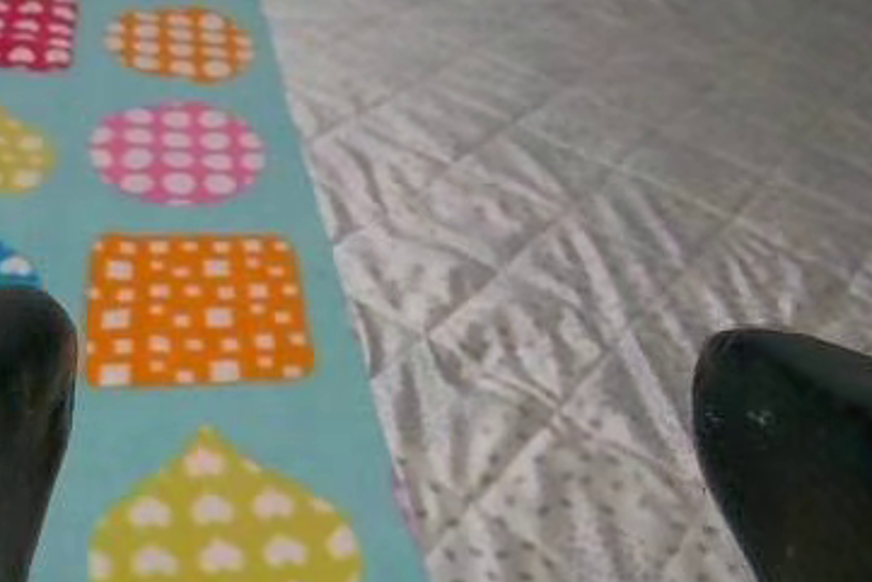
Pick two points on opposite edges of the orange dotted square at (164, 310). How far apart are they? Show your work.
True size ≈ 13.1 cm
Edge pixels: (88, 310), (305, 310)
Size in the image = 305 − 88 = 217 px
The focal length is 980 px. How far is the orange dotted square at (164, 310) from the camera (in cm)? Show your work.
Depth = focal length × true size / size in the image = 980 × 13.1 / 217 = 59.2 cm
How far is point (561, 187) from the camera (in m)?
0.763
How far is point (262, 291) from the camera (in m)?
0.618
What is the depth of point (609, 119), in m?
0.864
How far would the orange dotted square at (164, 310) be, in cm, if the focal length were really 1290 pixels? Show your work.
Depth = focal length × true size / size in the image = 1290 × 13.1 / 217 = 77.9 cm
